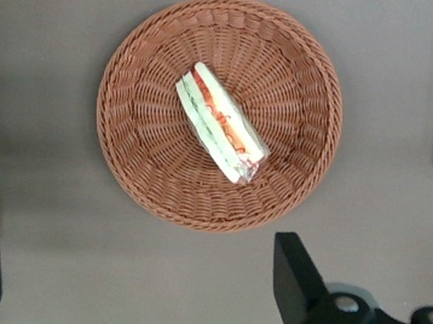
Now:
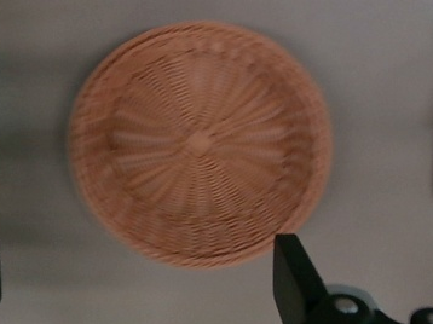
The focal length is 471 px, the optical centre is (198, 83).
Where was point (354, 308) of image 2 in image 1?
on the gripper
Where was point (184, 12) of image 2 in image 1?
out of view
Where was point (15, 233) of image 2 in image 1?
[36, 199]
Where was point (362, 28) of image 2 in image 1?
[373, 9]
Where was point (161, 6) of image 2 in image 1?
out of view
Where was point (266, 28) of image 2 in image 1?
[284, 6]
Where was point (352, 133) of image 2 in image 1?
[361, 108]
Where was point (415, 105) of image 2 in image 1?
[420, 83]
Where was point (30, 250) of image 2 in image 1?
[50, 216]
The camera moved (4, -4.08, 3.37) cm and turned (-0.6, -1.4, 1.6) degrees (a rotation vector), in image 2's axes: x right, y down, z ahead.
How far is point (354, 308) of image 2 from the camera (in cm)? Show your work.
In image 1: it moves with the camera, so can't triangulate
Depth by eye ≈ 10.3 cm
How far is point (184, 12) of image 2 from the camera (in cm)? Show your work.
In image 1: out of view, so can't triangulate
Depth by eye ≈ 55.0 cm
